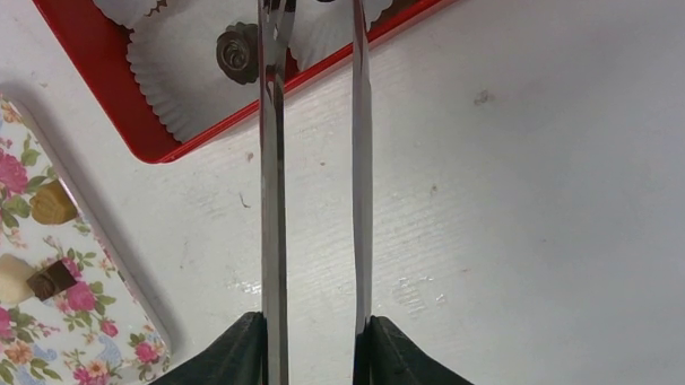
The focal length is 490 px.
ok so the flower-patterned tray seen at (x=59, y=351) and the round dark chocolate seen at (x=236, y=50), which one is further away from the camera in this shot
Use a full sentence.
Comparing the flower-patterned tray seen at (x=59, y=351) with the round dark chocolate seen at (x=236, y=50), the object at greater depth is the flower-patterned tray.
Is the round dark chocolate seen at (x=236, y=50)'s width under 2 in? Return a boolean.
True
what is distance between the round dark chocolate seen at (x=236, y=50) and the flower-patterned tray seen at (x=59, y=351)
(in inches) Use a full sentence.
A straight line from the round dark chocolate seen at (x=236, y=50) to the flower-patterned tray seen at (x=59, y=351) would be 10.5 in long.
